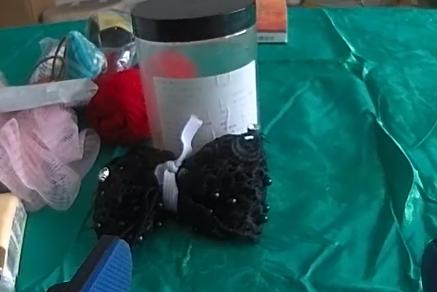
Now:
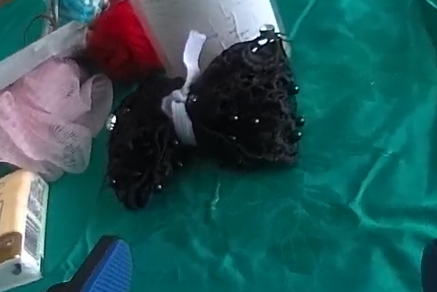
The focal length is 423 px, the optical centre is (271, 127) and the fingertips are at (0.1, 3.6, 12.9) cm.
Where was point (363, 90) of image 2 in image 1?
[319, 193]
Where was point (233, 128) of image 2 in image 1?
[212, 203]
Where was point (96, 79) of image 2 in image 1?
[88, 132]
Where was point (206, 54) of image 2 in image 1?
[199, 137]
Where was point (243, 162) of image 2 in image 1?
[216, 232]
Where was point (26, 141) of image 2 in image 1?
[23, 169]
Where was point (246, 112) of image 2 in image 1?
[226, 192]
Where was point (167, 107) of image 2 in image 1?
[159, 174]
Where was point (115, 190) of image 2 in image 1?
[98, 233]
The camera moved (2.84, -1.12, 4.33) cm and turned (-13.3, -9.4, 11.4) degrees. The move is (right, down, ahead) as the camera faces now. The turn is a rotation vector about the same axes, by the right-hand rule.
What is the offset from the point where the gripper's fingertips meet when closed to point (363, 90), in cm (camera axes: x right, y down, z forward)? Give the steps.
In image 1: (319, 193)
Lens distortion: small
Corrected for the turn = (319, 193) rotated by (13.3, 9.4, -11.4) degrees = (393, 77)
Disparity in x = 393 - 363 = 30 px
Pixels from centre = 393 - 271 = 122 px
Depth = (focal length × move right - pixels from centre × move ahead) / disparity = (423 × 2.84 - 122 × 4.33) / 30 = (1201.32 - 528.26) / 30 = 673.06 / 30 = 22.4 cm
Right of the camera = (x - centre x) × depth / focal length = (363 - 271) × 22.4 / 423 = 4.9 cm
Down from the camera = (y - centre y) × depth / focal length = (90 - 127) × 22.4 / 423 = -2.0 cm
Offset = (right, down, depth) - fingertips = (4.9, -2.0, 22.4) - (0.1, 3.6, 12.9) = (4.8, -5.6, 9.5) cm
Between the fingers? no
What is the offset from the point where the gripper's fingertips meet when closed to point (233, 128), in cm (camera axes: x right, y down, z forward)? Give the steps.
In image 1: (212, 203)
Lens distortion: small
Corrected for the turn = (212, 203) rotated by (13.3, 9.4, -11.4) degrees = (288, 107)
Disparity in x = 288 - 233 = 55 px
Pixels from centre = 288 - 271 = 17 px
Depth = (focal length × move right - pixels from centre × move ahead) / disparity = (423 × 2.84 - 17 × 4.33) / 55 = (1201.32 - 73.61) / 55 = 1127.71 / 55 = 20.5 cm
Right of the camera = (x - centre x) × depth / focal length = (233 - 271) × 20.5 / 423 = -1.8 cm
Down from the camera = (y - centre y) × depth / focal length = (128 - 127) × 20.5 / 423 = 0.0 cm
Offset = (right, down, depth) - fingertips = (-1.8, 0.0, 20.5) - (0.1, 3.6, 12.9) = (-1.9, -3.6, 7.6) cm
Between the fingers? no
